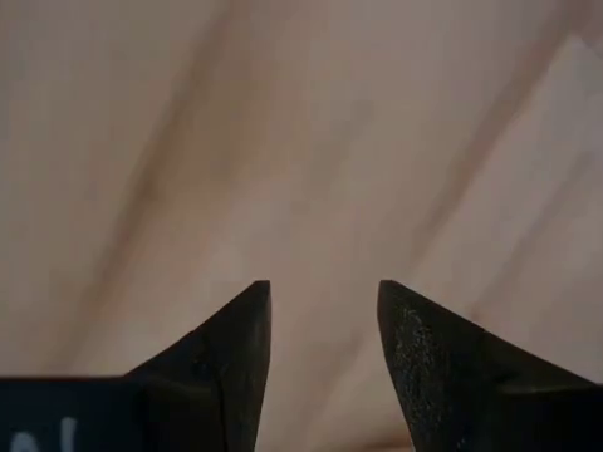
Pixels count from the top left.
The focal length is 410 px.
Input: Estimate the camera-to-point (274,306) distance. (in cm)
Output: Approximately 20.3 centimeters
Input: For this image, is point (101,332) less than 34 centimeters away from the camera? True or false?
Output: True
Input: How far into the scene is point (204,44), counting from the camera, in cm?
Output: Approximately 15.8 centimeters
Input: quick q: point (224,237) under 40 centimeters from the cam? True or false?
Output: True
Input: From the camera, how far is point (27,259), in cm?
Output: Approximately 17.0 centimeters
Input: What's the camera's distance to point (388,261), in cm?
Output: Approximately 20.8 centimeters
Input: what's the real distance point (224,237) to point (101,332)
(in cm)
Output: Approximately 7.4 centimeters
